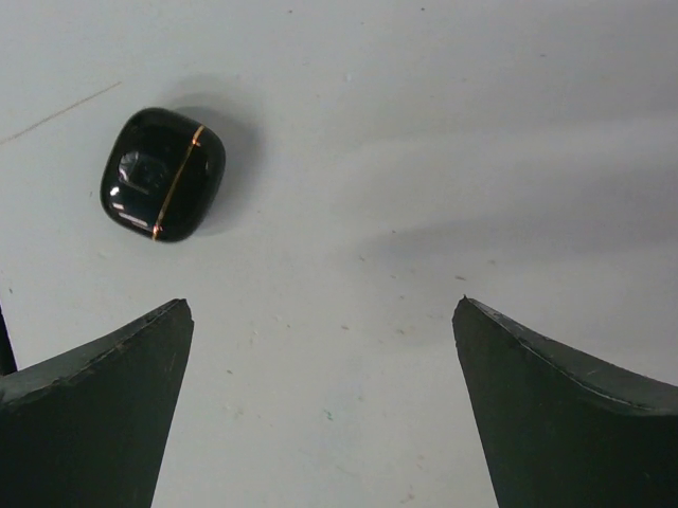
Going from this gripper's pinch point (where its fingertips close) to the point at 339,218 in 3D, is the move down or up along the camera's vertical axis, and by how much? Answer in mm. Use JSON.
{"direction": "up", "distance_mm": 34}

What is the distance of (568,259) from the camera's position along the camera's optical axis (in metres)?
0.235

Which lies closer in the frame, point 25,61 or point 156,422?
point 156,422

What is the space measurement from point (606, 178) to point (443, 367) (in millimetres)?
125

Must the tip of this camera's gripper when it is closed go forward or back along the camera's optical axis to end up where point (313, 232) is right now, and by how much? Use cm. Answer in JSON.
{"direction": "forward", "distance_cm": 6.6}

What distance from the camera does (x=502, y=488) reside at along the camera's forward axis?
112mm

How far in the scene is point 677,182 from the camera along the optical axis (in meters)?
0.235

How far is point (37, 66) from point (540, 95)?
0.224 m

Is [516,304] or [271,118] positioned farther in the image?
[516,304]

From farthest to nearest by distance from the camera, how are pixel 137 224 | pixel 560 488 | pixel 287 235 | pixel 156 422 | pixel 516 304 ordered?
pixel 516 304
pixel 287 235
pixel 137 224
pixel 156 422
pixel 560 488

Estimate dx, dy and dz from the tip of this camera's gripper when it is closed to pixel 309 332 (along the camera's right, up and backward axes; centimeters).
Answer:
(-0.9, -2.1, -7.6)

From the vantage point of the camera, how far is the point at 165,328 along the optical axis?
0.124m

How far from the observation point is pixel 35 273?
7.97 inches

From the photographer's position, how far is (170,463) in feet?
0.750

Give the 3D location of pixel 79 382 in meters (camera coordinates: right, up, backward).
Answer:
(-0.047, -0.023, -0.080)

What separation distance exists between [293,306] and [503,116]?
0.134 metres

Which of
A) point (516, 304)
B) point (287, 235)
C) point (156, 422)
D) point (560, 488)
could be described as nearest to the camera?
point (560, 488)

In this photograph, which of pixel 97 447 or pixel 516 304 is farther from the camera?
pixel 516 304

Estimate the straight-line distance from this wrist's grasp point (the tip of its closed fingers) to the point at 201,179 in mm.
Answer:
79

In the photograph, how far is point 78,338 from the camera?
21.1cm

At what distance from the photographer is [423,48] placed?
0.206 m

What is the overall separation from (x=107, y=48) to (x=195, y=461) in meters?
0.200

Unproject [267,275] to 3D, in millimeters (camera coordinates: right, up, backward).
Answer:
(-34, -10, -217)

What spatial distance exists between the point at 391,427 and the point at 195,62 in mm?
201

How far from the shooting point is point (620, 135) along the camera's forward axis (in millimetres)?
226

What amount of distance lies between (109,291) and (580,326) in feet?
0.780

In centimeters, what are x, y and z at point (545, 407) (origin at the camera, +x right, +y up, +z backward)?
(4.1, -3.0, -9.1)
